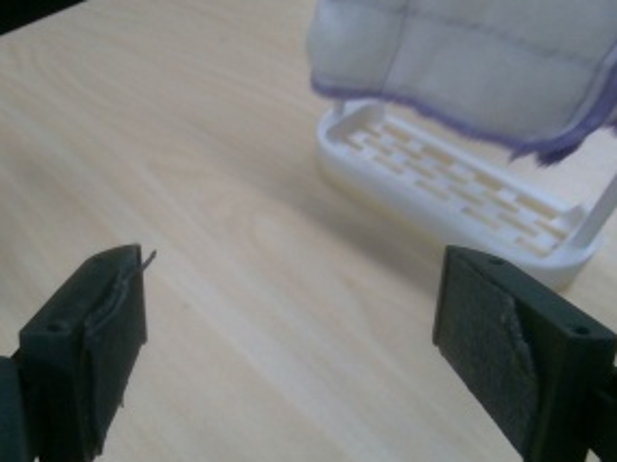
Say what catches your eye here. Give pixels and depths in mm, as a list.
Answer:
- cloth (492, 53): 193 mm

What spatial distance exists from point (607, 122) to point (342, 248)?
13.2 centimetres

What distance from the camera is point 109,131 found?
0.34 meters

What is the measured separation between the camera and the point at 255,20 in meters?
0.46

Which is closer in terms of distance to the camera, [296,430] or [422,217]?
[296,430]

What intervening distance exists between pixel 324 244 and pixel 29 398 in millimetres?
219

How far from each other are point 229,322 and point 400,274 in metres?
0.10

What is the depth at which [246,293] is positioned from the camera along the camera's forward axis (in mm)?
250

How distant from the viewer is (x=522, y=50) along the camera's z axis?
7.30 inches

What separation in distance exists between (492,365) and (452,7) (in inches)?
6.19

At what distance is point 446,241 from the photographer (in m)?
0.26

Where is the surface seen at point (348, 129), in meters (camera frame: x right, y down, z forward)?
(0.025, -0.066, 0.316)

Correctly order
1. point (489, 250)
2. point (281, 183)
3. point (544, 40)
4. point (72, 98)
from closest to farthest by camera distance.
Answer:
point (544, 40)
point (489, 250)
point (281, 183)
point (72, 98)

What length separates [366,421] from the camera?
0.21 meters

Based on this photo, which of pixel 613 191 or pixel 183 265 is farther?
pixel 183 265

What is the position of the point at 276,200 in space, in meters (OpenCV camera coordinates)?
(-0.020, -0.019, 0.296)

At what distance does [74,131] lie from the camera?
1.126 ft

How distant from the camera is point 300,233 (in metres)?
0.28
